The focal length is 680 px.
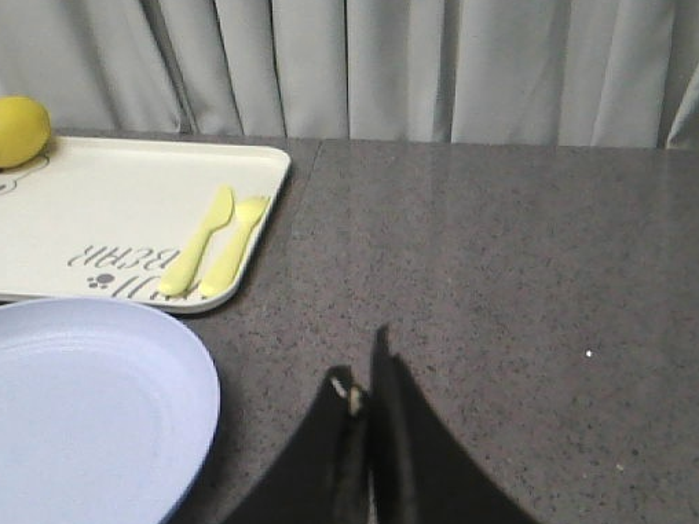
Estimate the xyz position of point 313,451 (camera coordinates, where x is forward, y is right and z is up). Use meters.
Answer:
(0.085, -0.005, -0.023)

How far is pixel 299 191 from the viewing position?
643mm

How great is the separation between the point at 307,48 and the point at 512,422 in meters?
0.446

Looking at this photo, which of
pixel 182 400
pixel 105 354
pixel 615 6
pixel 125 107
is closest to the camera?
pixel 182 400

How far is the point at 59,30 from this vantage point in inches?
27.81

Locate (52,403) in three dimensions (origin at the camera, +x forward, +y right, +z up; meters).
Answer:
(0.418, -0.179, -0.085)

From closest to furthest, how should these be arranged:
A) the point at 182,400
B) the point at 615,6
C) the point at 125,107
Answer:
the point at 182,400, the point at 615,6, the point at 125,107

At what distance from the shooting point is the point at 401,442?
3.42 inches

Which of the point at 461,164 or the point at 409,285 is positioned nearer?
the point at 409,285

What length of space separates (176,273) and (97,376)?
11.2 centimetres

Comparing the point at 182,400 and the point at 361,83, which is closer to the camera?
the point at 182,400

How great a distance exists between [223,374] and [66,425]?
9.4 centimetres

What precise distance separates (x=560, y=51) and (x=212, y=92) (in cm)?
36.5

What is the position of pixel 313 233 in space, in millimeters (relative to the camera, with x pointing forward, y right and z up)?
(582, -31, 25)

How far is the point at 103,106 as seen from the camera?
0.761 m

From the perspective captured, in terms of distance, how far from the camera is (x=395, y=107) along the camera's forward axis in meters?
0.723

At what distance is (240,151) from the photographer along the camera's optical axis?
69.2cm

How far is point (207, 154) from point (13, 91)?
25.2cm

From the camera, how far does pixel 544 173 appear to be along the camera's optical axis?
672 mm

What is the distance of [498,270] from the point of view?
53.5 cm

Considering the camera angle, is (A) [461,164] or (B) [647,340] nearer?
(B) [647,340]

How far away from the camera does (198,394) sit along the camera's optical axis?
1.307 ft

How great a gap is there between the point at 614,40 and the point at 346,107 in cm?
27.6
